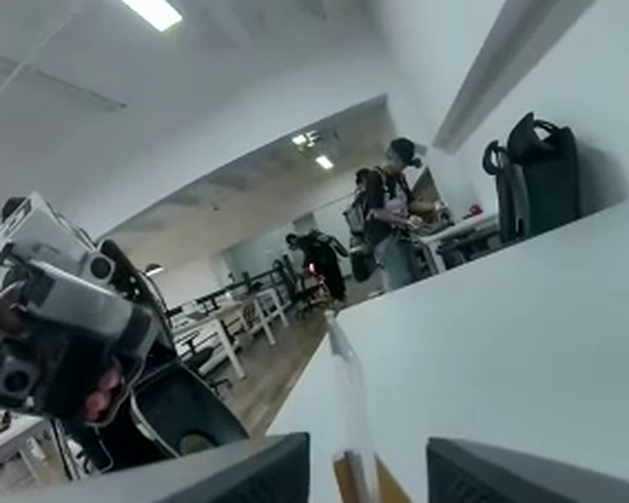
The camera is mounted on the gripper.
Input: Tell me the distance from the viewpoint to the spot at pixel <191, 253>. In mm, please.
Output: 4784 mm, roughly.
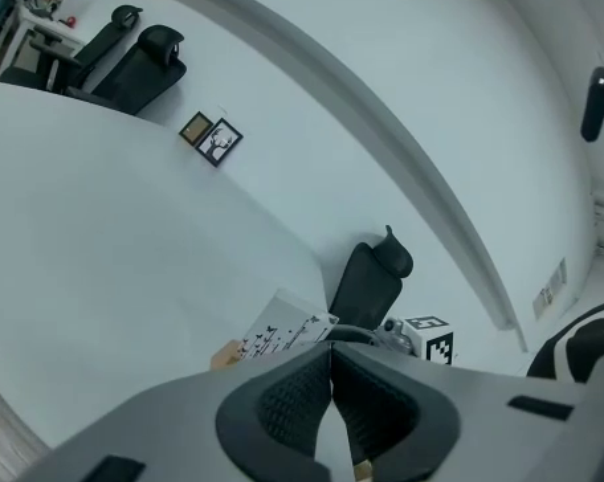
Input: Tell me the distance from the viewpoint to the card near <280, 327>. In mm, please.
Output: 205 mm, roughly.
